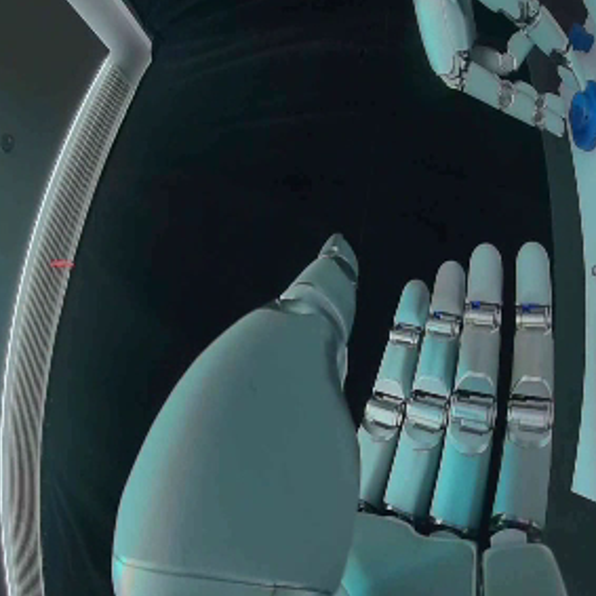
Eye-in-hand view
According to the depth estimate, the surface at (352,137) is 31.2 in from the camera.
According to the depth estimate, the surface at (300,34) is 39.3 in from the camera.
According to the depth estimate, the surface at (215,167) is 36.3 in from the camera.
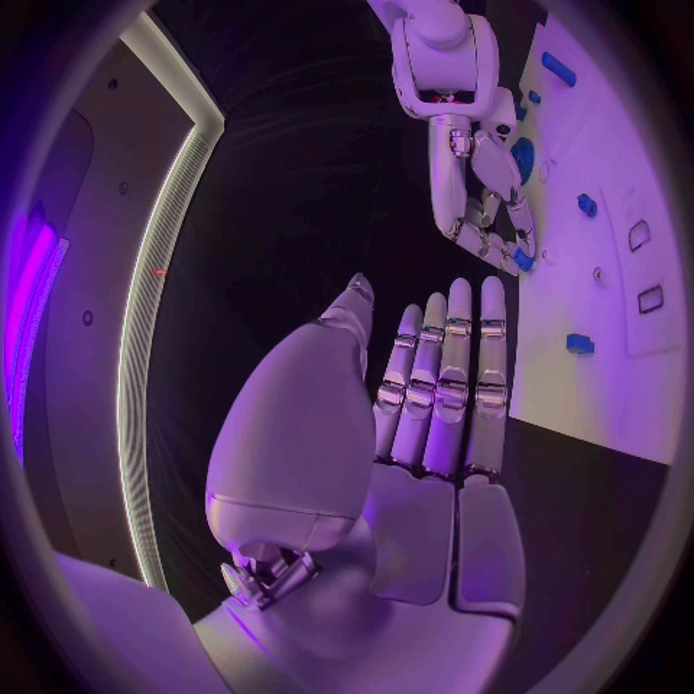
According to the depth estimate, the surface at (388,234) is 26.5 in from the camera.
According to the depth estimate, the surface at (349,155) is 29.2 in from the camera.
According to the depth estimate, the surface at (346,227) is 27.7 in from the camera.
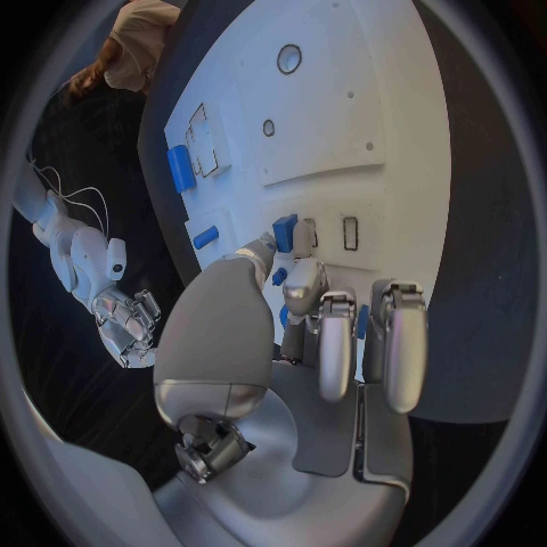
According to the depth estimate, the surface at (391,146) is 2.8 in from the camera.
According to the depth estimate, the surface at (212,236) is 7.8 in from the camera.
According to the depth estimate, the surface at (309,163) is 4.2 in from the camera.
